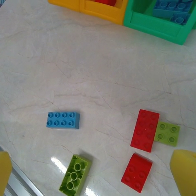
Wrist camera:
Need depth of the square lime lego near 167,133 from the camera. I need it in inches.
Estimated at 9.5in.
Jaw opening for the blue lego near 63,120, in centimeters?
Best guess: 3.1cm.
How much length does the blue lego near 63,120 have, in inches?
Estimated 2.6in.
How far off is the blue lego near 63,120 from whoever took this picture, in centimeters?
It's about 31.3cm away.
